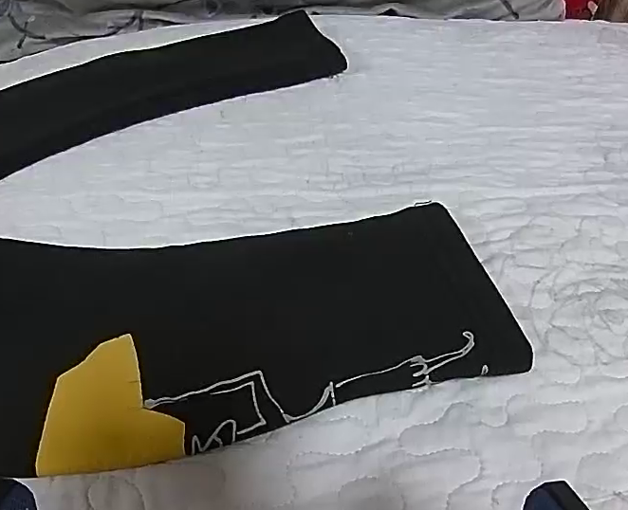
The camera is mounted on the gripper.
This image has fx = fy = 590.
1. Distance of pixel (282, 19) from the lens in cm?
About 43.7cm.
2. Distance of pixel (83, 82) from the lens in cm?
About 38.0cm.
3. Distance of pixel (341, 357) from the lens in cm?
About 22.9cm.
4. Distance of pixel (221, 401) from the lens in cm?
About 21.8cm.
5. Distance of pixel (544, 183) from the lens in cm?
About 32.0cm.
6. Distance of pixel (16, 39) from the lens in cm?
About 48.1cm.
